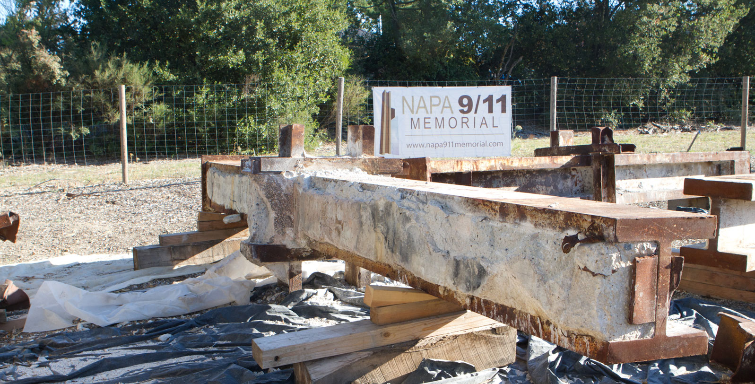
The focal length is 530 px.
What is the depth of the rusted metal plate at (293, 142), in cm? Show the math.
Edges: (292, 124), (292, 157)
Physical size: about 22.2 cm
Size in pixels = 157 - 124 = 33 px
Depth = focal length * physical size / size in pixels = 530 * 22.2 / 33 = 356.5 cm
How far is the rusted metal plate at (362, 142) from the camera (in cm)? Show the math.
Edges: (360, 125), (360, 156)
Physical size: about 22.9 cm
Size in pixels = 156 - 125 = 31 px
Depth = focal length * physical size / size in pixels = 530 * 22.9 / 31 = 391.5 cm
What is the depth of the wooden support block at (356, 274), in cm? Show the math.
Edges: (344, 271), (371, 282)
Physical size: about 22.8 cm
Size in pixels = sqrt((371 - 344)^2 + (282 - 271)^2) = 29 px
Depth = focal length * physical size / size in pixels = 530 * 22.8 / 29 = 416.7 cm
